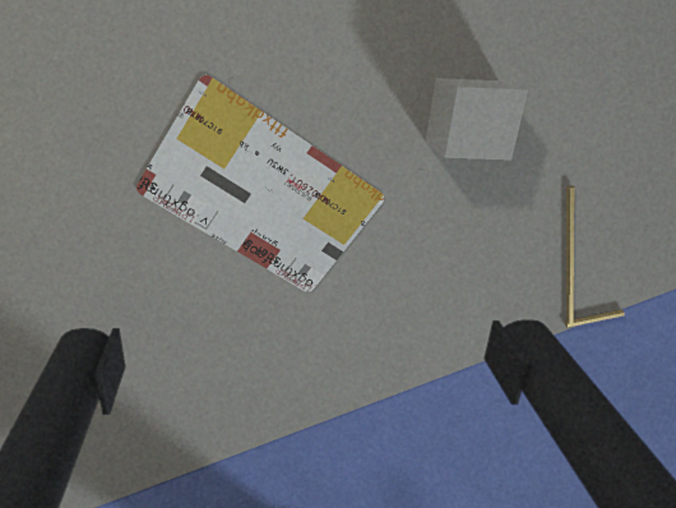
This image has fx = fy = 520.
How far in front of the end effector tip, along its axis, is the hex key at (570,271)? 104 millimeters
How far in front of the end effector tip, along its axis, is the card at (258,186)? 108 millimeters
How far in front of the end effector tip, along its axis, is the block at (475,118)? 86 millimeters
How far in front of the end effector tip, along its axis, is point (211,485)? 104 millimeters
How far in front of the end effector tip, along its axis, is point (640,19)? 111 millimeters
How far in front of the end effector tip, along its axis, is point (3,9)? 113 millimeters
